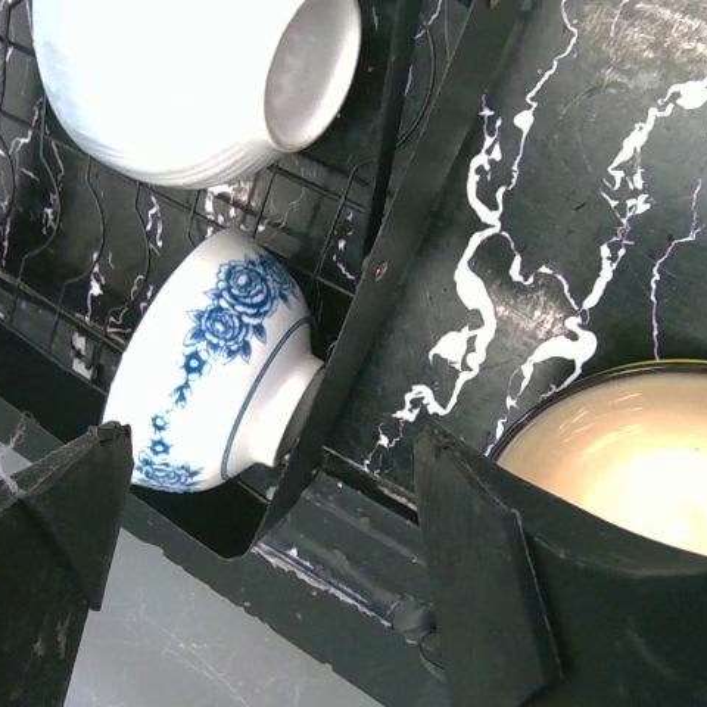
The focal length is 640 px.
[INFO] the patterned bowl at (x=215, y=379) offset from the jaw tips along pointing direction: 57 millimeters
[INFO] end effector tip to the white bowl at (x=193, y=87) distance: 109 millimeters
